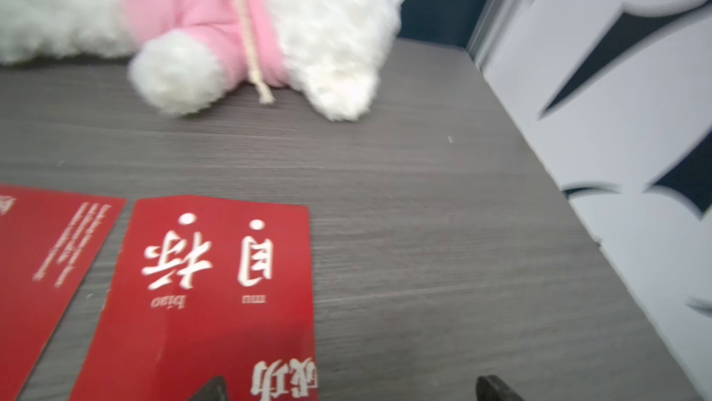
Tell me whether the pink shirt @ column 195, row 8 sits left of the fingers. Yes.
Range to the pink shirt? 18.4 centimeters.
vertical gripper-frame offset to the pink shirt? Up: 13.0 centimeters.
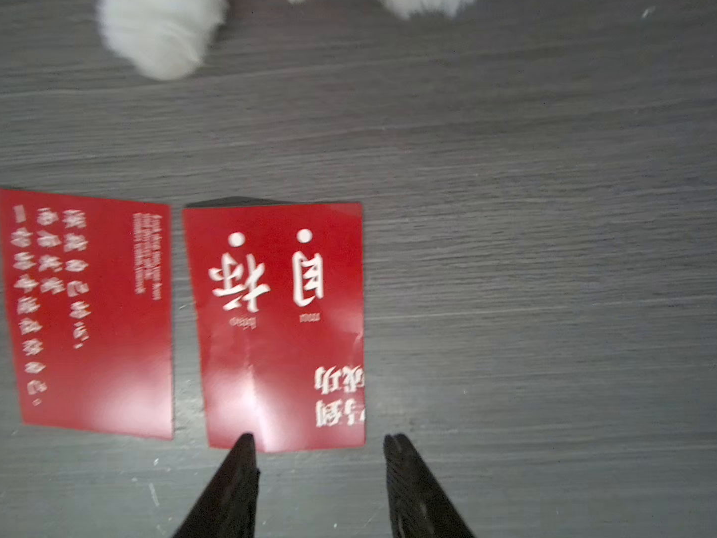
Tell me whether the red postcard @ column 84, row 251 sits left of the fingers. Yes.
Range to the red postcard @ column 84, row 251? 18.9 centimeters.
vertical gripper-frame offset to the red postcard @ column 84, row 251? Up: 0.6 centimeters.
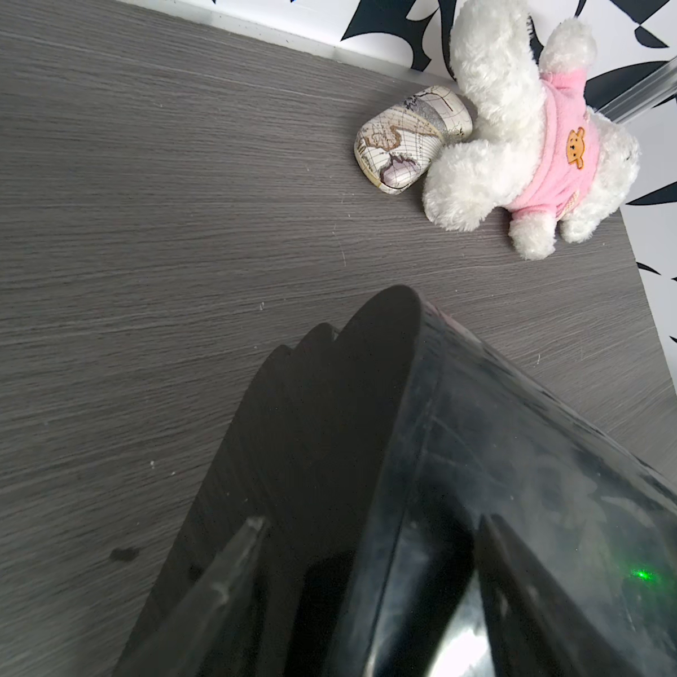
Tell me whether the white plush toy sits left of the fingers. No.
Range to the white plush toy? 39.2 centimeters.
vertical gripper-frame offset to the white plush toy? Up: 5.1 centimeters.
